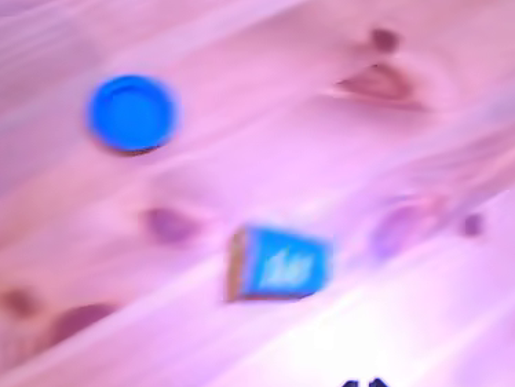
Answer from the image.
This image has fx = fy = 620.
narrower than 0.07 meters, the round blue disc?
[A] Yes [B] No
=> A
